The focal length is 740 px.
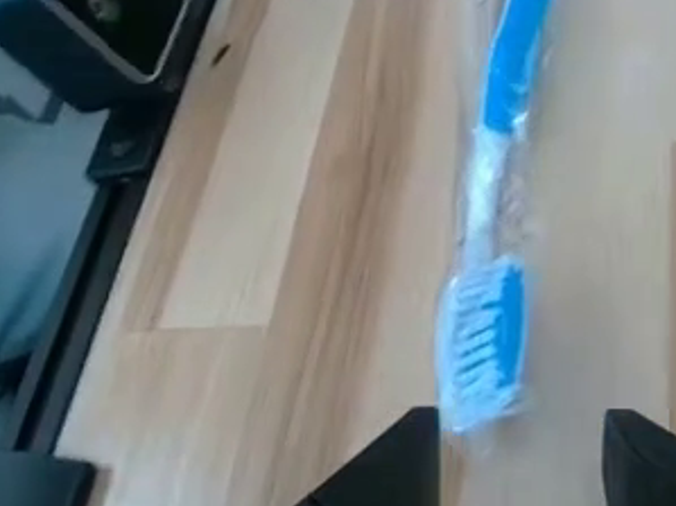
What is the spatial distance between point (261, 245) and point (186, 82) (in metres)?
0.073

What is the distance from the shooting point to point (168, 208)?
20.1 cm

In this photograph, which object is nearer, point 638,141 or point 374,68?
point 638,141

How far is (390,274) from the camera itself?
6.04 inches

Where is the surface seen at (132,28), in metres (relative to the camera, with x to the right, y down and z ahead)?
(-0.055, -0.061, 0.218)

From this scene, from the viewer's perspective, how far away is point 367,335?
0.488 ft

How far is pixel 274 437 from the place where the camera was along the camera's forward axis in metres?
0.148

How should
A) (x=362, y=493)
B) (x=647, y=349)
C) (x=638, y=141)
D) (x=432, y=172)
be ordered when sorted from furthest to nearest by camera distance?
(x=432, y=172) → (x=638, y=141) → (x=647, y=349) → (x=362, y=493)

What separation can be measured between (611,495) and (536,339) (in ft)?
0.132

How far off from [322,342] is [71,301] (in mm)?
80

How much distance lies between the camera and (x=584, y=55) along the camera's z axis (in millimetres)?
156

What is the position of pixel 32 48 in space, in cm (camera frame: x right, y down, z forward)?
(-7.7, -5.2, 20.6)

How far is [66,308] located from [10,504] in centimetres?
5.3

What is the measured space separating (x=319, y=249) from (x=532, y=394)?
2.45 inches

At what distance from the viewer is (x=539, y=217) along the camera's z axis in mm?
141

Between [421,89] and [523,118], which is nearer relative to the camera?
[523,118]

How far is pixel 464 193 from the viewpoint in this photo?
15.1cm

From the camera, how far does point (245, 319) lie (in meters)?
0.168

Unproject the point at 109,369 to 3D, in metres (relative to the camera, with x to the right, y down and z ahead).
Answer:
(-0.053, 0.028, 0.182)

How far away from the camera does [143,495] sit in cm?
15.8

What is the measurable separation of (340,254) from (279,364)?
2.7cm

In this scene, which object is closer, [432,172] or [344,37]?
[432,172]

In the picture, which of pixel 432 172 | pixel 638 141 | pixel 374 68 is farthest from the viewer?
pixel 374 68
